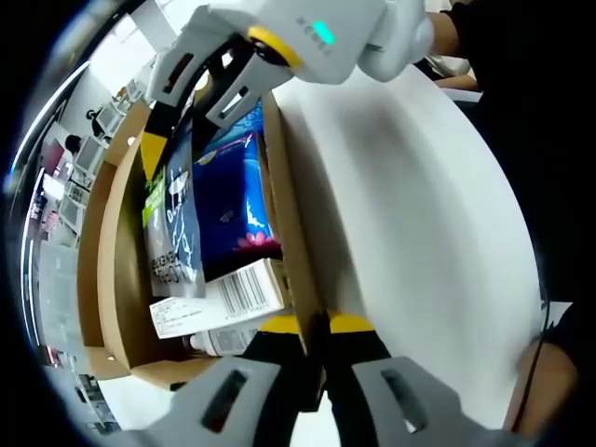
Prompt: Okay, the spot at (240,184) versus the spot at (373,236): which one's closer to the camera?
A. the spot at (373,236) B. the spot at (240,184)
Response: B.

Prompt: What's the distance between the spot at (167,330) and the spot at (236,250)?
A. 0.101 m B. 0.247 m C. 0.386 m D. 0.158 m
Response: A.

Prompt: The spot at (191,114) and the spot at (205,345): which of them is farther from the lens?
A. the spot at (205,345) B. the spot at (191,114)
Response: A.

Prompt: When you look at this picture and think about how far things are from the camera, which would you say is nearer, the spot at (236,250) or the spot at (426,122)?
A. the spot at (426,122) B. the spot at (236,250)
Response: B.

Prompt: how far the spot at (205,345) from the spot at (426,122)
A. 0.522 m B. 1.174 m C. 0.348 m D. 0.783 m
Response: C.

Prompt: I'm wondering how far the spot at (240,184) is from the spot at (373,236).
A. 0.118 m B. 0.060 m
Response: A.

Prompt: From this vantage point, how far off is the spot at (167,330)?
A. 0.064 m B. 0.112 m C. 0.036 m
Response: B.

